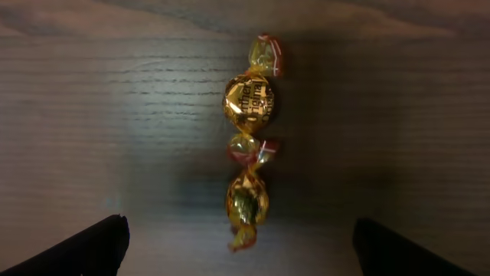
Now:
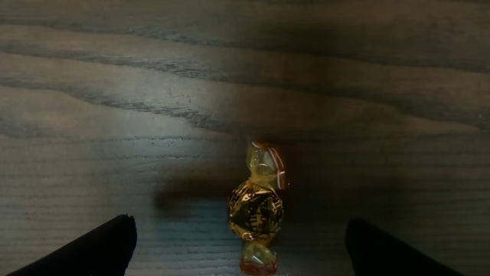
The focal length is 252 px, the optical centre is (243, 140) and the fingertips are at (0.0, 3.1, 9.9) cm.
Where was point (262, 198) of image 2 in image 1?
[257, 85]
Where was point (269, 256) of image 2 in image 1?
[254, 145]
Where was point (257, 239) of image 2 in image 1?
[246, 124]
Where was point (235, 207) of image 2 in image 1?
[231, 88]
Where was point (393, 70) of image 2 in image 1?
out of view
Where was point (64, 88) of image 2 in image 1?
out of view
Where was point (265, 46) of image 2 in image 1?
out of view
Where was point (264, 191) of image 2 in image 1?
[260, 80]
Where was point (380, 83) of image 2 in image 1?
out of view
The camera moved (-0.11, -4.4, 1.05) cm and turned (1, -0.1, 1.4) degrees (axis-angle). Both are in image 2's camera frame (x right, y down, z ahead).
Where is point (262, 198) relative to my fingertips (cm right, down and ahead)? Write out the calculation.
In image 1: (257, 85)
Lens distortion: small
With the camera's turn undone = (257, 85) rotated by (-1, 0.1, -1.4) degrees = (256, 89)
Parallax in y = 89 - 198 = -109 px
Pixels from centre = 89 - 140 = -51 px
Depth = (focal length · move down - pixels from centre · move ahead) / parallax = (252 · (-4.4) - (-51) · 1.05) / (-109) = (-1108.8 - (-53.55)) / (-109) = -1055.25 / (-109) = 9.7 cm
Right of the camera = (x - centre x) · depth / focal length = (262 - 243) · 9.7 / 252 = 0.7 cm
Down from the camera = (y - centre y) · depth / focal length = (198 - 140) · 9.7 / 252 = 2.2 cm
Offset = (right, down, depth) - fingertips = (0.7, 2.2, 9.7) - (0.0, 3.1, 9.9) = (0.7, -0.9, -0.2) cm
Would closing now pinch that exact spot? yes
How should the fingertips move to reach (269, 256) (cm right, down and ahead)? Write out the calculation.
In image 1: (254, 145)
Lens distortion: small
With the camera's turn undone = (254, 145) rotated by (-1, 0.1, -1.4) degrees = (255, 149)
Parallax in y = 149 - 256 = -107 px
Pixels from centre = 149 - 140 = 9 px
Depth = (focal length · move down - pixels from centre · move ahead) / parallax = (252 · (-4.4) - 9 · 1.05) / (-107) = (-1108.8 - 9.45) / (-107) = -1118.25 / (-107) = 10.5 cm
Right of the camera = (x - centre x) · depth / focal length = (269 - 243) · 10.5 / 252 = 1.1 cm
Down from the camera = (y - centre y) · depth / focal length = (256 - 140) · 10.5 / 252 = 4.8 cm
Offset = (right, down, depth) - fingertips = (1.1, 4.8, 10.5) - (0.0, 3.1, 9.9) = (1.1, 1.7, 0.6) cm
Would closing now pinch that exact spot? no
